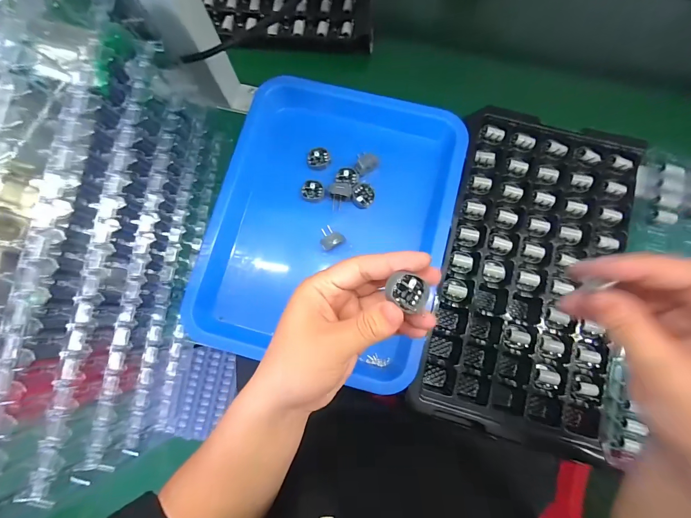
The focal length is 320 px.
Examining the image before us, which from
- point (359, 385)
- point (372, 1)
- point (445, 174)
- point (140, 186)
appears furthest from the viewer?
point (372, 1)

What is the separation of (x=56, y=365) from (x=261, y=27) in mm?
323

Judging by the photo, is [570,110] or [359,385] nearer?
[359,385]

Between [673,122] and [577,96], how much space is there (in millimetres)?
394

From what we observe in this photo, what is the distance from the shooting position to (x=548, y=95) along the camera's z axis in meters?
1.658

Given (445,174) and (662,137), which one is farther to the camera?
(662,137)

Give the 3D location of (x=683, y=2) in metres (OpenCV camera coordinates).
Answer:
(1.177, -0.894, 1.127)

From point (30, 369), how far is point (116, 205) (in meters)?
0.127

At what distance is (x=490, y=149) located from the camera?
15.40 inches

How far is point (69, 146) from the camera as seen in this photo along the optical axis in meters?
0.218

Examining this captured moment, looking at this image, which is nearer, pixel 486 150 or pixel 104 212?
pixel 104 212

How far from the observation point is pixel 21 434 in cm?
21.0

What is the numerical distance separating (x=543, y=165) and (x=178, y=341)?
1.547ft

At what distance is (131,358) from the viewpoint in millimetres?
306

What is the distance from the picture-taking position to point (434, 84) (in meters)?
1.940

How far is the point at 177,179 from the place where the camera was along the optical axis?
1.103 feet

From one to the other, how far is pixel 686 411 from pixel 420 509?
0.303 m

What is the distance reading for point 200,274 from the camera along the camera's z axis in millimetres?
363

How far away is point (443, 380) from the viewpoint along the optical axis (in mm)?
366

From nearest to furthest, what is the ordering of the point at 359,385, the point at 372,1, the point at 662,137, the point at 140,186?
the point at 140,186 < the point at 359,385 < the point at 372,1 < the point at 662,137

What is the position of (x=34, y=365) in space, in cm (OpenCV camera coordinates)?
(-20.6, 7.1, 21.4)

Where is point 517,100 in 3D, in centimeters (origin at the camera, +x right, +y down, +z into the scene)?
(95.1, -87.6, 178.5)

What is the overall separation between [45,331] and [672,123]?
2113 millimetres
